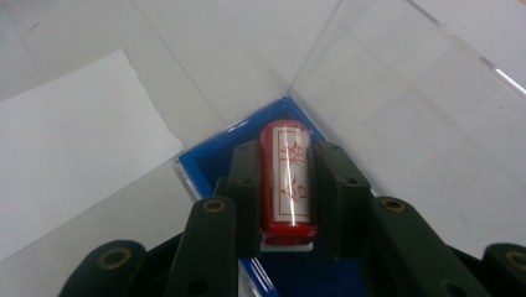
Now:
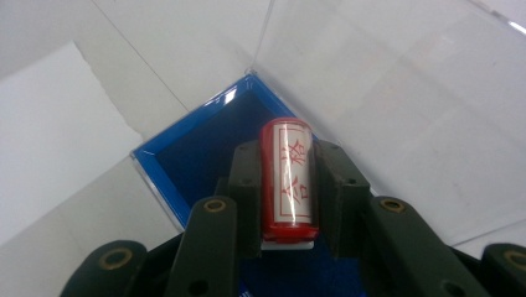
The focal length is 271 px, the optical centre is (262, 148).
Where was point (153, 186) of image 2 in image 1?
[193, 189]
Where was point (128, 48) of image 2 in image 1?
[172, 60]
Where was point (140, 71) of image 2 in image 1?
[182, 82]
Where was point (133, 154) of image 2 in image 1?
[178, 159]
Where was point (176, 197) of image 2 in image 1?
hidden
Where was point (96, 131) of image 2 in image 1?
[140, 134]
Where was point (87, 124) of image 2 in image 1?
[132, 127]
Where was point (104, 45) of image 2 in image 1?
[150, 55]
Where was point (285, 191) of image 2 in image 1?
moved
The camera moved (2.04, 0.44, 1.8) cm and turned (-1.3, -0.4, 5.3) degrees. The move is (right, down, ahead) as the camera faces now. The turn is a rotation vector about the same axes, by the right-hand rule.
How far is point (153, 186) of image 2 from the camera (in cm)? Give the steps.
Same point in image 1: (193, 189)
Lens distortion: small
Corrected for the turn = (193, 189) rotated by (1.3, 0.4, -5.3) degrees = (199, 189)
Disparity in x = 199 - 153 = 46 px
Pixels from centre = 199 - 262 = -63 px
Depth = (focal length × move right - pixels from centre × move ahead) / disparity = (271 × 2.04 - (-63) × 1.8) / 46 = (552.84 - (-113.4)) / 46 = 666.24 / 46 = 14.5 cm
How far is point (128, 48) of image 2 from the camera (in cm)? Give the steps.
Same point in image 1: (172, 60)
Lens distortion: small
Corrected for the turn = (172, 60) rotated by (1.3, 0.4, -5.3) degrees = (165, 62)
Disparity in x = 165 - 128 = 37 px
Pixels from centre = 165 - 262 = -97 px
Depth = (focal length × move right - pixels from centre × move ahead) / disparity = (271 × 2.04 - (-97) × 1.8) / 37 = (552.84 - (-174.6)) / 37 = 727.44 / 37 = 19.7 cm
